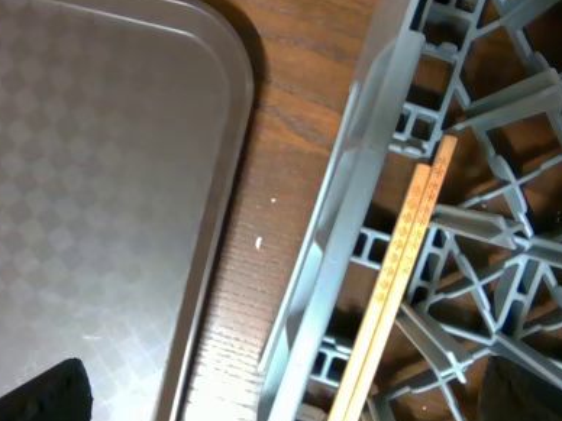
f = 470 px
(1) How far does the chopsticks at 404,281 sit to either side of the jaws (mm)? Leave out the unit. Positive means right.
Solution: 64
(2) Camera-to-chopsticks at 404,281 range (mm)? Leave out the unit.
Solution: 237
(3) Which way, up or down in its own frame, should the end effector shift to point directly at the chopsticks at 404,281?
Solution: down
